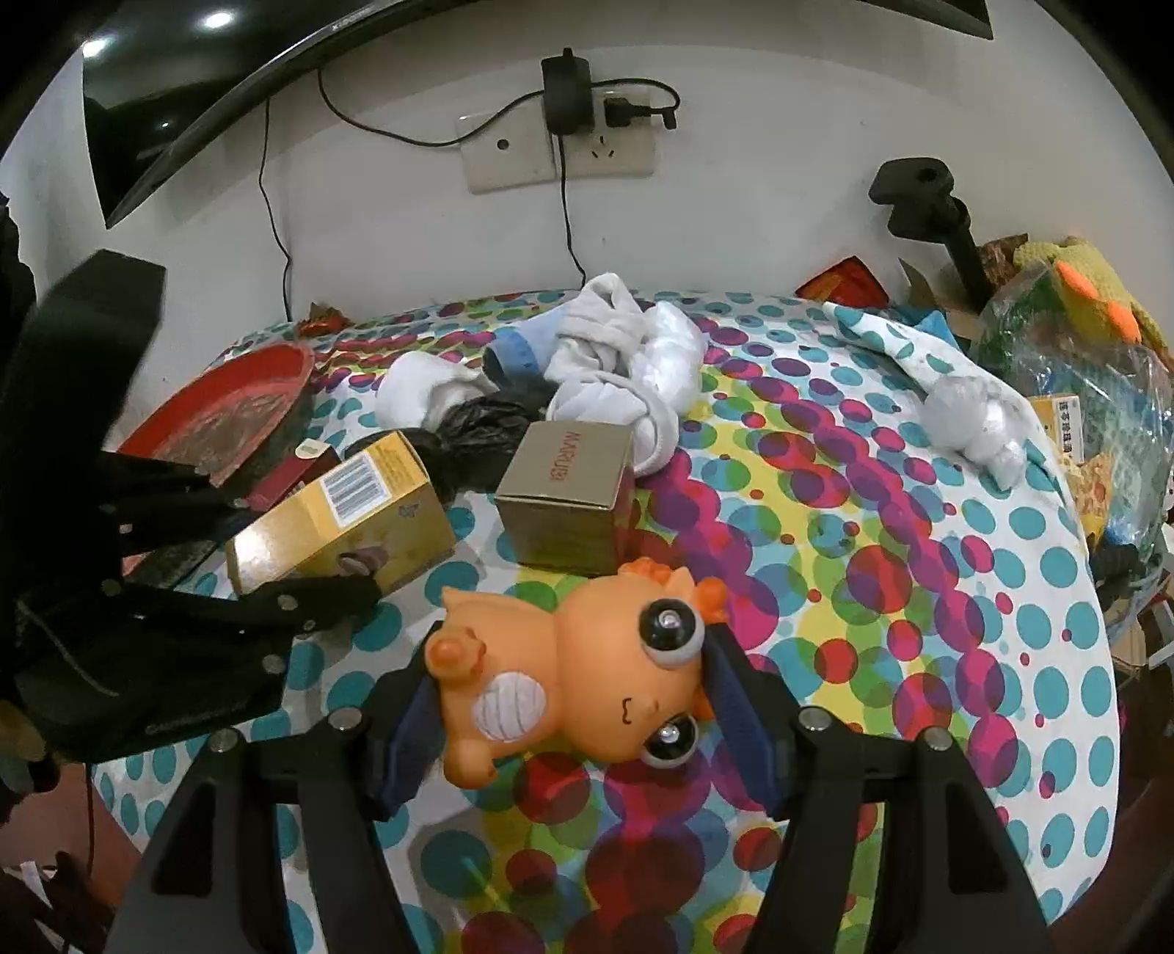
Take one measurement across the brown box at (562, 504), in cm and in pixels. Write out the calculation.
Actual size ≈ 5.9 cm
Edge pixels: (551, 568), (577, 422)
Apparent size = √((577 - 551)² + (568 - 422)²) = 148 px
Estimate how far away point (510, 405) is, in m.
0.21
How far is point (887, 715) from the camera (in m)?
0.12
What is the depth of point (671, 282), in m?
0.38
